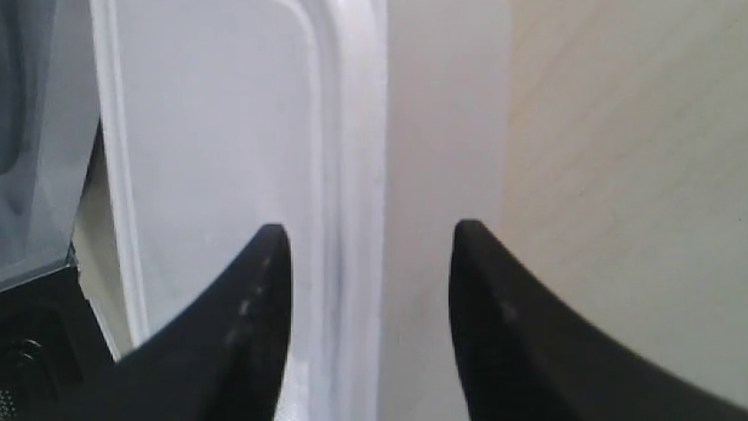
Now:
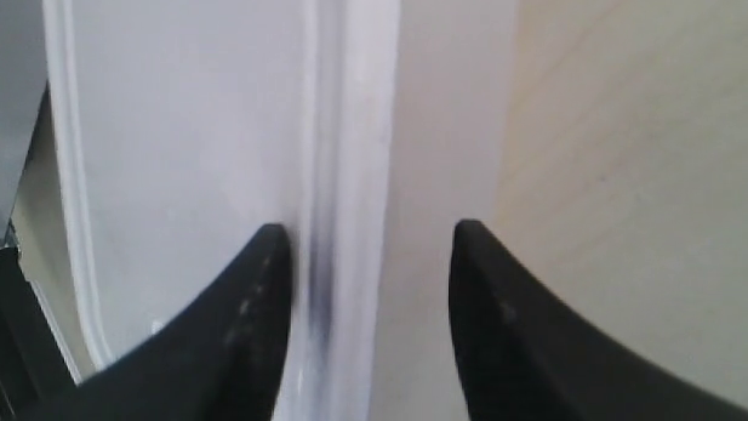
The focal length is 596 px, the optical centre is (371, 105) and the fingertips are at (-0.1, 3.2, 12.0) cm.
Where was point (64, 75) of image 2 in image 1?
[115, 110]
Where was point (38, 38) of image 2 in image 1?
[91, 78]
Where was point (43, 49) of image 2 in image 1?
[95, 88]
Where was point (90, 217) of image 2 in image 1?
[138, 239]
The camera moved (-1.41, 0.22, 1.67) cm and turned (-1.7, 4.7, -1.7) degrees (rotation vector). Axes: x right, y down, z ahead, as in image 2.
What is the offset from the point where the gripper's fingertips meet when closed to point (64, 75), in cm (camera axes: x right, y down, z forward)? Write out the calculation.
In image 1: (115, 110)
Lens distortion: small
With the camera's turn undone = (115, 110) rotated by (1.7, -4.7, 1.7) degrees = (55, 84)
Disparity in x = 55 - 64 = -9 px, too small to triangulate
Estimated depth ≈ 18.4 cm
Right of the camera = (x - centre x) × depth / focal length = (64 - 371) × 18.4 / 596 = -9.5 cm
Down from the camera = (y - centre y) × depth / focal length = (75 - 105) × 18.4 / 596 = -0.9 cm
From the fingertips = (right, down, depth) - fingertips = (-9.5, -0.9, 18.4) - (-0.1, 3.2, 12.0) = (-9.4, -4.1, 6.4) cm
Between the fingers? no
